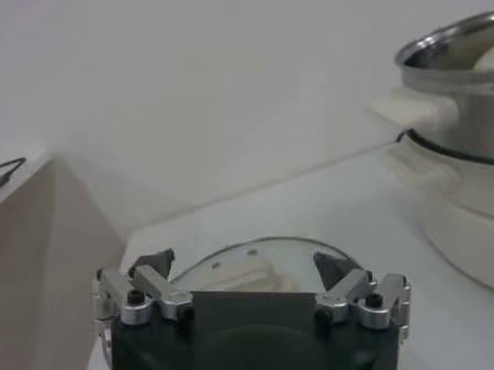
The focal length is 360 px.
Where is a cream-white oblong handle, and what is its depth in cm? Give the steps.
Position in the image: (418, 111)
Edge pixels: (376, 102), (457, 120)
Apparent size = sqrt((457 - 376)^2 + (120 - 102)^2) = 83 px
True size ≈ 7.4 cm
Depth = focal length * true size / apparent size = 360 * 7.4 / 83 = 32.1 cm
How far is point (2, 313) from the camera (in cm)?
77.3
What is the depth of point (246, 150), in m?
0.677
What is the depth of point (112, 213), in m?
0.708
